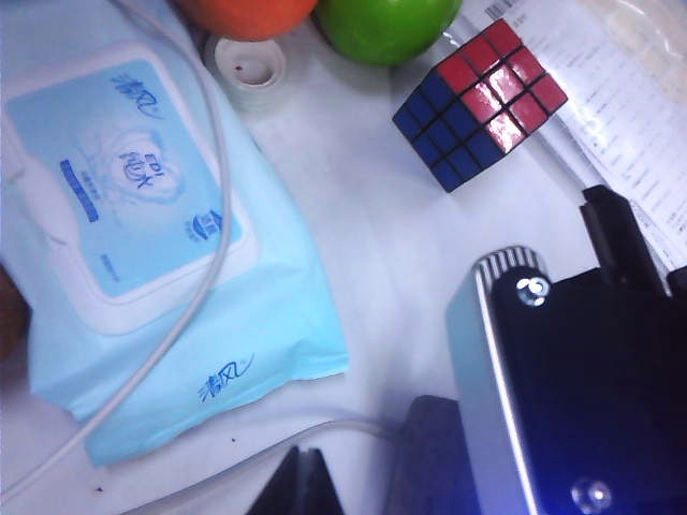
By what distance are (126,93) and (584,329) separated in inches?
7.80

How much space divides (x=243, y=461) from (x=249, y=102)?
0.185 meters

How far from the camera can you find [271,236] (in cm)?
21.9

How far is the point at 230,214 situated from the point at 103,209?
50 millimetres

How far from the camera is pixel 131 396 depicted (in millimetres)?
189

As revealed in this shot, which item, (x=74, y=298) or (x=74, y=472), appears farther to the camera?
(x=74, y=472)

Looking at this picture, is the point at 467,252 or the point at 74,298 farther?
the point at 467,252

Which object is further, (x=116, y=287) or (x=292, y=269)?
(x=292, y=269)

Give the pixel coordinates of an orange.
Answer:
[248,12]

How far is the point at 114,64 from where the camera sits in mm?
210

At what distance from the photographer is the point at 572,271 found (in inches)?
12.11

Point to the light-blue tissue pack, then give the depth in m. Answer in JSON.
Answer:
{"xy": [141, 247], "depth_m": 0.200}

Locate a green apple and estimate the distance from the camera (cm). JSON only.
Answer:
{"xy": [386, 21], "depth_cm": 24.4}

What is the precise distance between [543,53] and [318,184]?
0.597ft

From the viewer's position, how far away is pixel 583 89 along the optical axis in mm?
328

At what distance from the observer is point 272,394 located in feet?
0.795

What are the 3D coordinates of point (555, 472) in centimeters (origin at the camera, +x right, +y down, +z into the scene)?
(4.2, 4.4, 10.1)

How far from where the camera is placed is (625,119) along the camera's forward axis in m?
0.333

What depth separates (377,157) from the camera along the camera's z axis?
0.936 feet

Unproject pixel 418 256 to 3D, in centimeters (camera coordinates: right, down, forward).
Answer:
(3.8, -0.1, 28.0)
